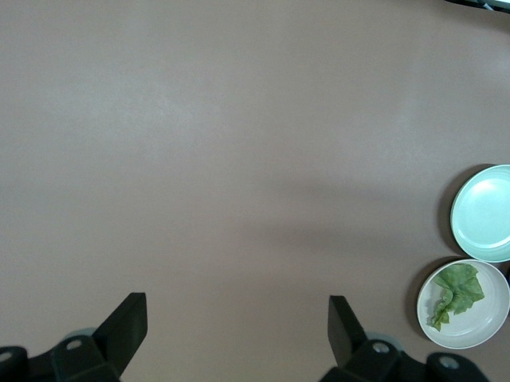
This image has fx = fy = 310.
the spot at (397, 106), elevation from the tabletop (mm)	0
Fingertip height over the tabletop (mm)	439
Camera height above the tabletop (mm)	593
